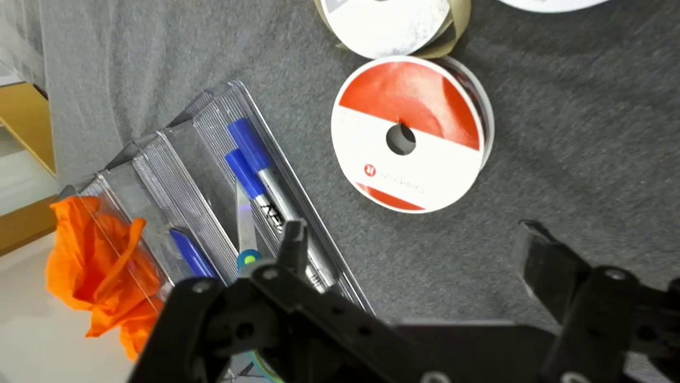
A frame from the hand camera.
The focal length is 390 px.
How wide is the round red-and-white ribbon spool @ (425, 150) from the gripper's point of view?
Around 4.1 inches
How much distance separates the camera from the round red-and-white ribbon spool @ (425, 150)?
Around 9.2 inches
